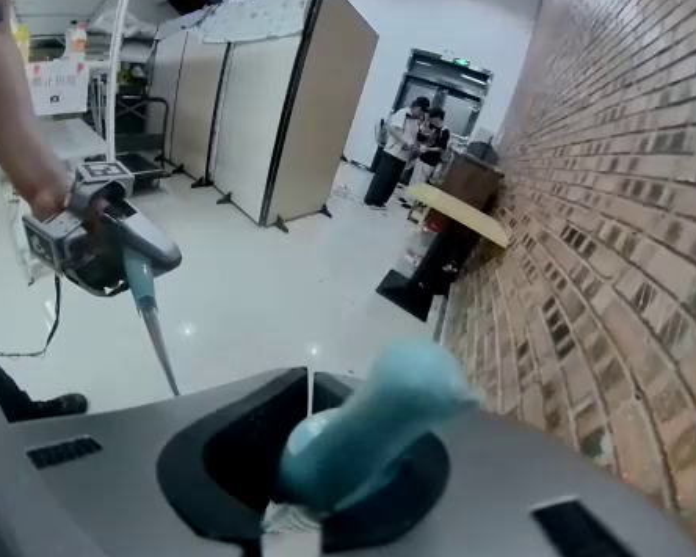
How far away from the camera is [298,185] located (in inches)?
70.25

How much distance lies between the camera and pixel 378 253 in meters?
2.08

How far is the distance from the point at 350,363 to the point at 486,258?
38.96 inches

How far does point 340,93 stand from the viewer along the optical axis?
1520 millimetres

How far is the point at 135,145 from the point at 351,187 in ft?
9.58

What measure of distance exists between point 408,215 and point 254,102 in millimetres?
2515

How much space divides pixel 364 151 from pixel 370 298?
489.5cm

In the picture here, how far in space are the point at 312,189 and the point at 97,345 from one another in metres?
1.86

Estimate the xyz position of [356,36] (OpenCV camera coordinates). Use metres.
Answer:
(0.140, -1.774, 1.267)

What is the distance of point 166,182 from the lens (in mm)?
1757

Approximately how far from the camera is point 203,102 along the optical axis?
1.58m

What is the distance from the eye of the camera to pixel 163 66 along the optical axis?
5.477 ft

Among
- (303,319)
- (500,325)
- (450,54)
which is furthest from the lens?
(450,54)

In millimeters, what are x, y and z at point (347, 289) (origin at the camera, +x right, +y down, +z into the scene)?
(-4, 70, 1516)

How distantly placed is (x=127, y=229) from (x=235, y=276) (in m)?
1.12

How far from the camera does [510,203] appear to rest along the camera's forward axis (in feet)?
4.44

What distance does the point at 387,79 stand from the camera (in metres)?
4.45

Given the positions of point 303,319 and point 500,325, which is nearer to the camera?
point 500,325

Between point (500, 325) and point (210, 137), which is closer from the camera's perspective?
point (500, 325)

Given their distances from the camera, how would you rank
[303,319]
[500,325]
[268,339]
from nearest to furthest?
[500,325] → [268,339] → [303,319]

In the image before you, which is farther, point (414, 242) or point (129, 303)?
point (414, 242)

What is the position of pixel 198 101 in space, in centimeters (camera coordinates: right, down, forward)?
(-137.5, -168.3, 160.3)

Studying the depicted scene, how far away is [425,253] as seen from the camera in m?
1.73
